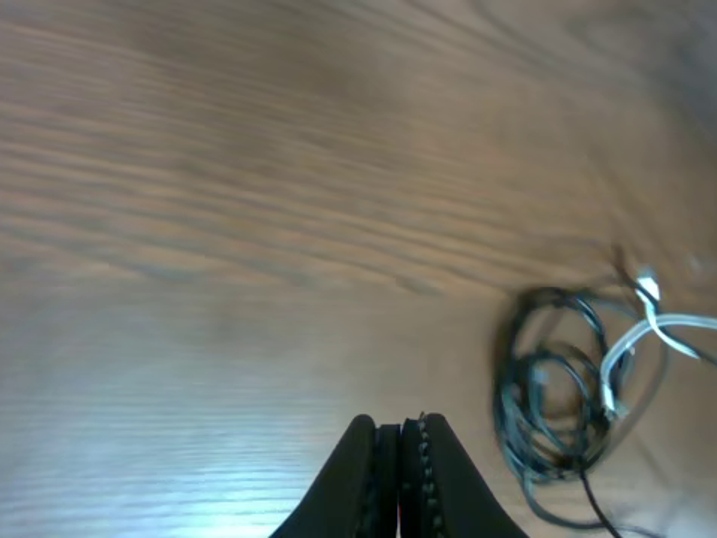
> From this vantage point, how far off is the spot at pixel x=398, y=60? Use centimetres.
36.5
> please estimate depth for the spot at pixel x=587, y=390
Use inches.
16.1
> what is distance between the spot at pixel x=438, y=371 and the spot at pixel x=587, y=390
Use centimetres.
14.8
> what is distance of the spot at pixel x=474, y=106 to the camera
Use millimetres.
384
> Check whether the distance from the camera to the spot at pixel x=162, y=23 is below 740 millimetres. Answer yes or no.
yes
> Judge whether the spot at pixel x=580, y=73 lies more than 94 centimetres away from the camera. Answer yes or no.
no
